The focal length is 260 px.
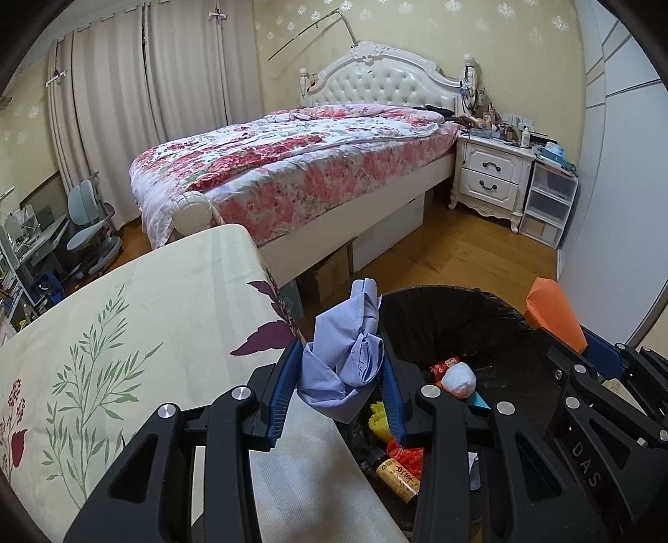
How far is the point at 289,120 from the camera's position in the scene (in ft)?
5.800

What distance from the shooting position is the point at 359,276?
3.908ft

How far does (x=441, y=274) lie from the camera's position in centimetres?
116.0

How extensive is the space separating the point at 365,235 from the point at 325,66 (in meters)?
2.223

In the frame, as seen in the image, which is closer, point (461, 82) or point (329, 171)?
point (329, 171)

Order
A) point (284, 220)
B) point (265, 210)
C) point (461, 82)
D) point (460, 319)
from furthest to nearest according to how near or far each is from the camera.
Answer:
point (461, 82) → point (284, 220) → point (265, 210) → point (460, 319)

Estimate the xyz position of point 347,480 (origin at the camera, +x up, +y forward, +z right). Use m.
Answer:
(-0.109, 0.109, 0.007)

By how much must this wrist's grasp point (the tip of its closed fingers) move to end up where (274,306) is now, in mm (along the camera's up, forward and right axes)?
(13, 82, -52)

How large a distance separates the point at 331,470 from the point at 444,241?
4.713 ft

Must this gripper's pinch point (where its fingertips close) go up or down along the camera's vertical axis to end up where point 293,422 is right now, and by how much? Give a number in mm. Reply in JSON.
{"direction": "down", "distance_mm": 50}

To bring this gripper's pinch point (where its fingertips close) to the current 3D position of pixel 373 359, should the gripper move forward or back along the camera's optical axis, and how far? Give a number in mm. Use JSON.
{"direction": "back", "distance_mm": 32}

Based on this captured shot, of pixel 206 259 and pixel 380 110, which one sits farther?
pixel 380 110

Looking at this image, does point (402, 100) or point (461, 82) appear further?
point (402, 100)

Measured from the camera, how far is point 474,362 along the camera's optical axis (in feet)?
1.013

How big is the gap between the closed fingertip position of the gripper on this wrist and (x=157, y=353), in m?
0.154

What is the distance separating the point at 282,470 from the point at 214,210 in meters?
0.535

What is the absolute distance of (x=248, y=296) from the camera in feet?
0.718

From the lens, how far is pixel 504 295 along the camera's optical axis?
1005 millimetres

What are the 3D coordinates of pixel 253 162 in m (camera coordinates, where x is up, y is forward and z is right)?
(0.314, 0.605, -0.219)

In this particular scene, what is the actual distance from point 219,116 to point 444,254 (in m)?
2.715

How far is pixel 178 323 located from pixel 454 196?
181.2 centimetres

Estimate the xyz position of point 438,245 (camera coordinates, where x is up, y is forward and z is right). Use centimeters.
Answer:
(19.7, 134.0, 57.3)

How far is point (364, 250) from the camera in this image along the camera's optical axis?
1169 mm

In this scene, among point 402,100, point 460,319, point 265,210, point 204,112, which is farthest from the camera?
point 204,112

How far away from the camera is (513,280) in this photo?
1.074m

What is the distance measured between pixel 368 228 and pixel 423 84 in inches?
58.55

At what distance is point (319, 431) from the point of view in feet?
0.433
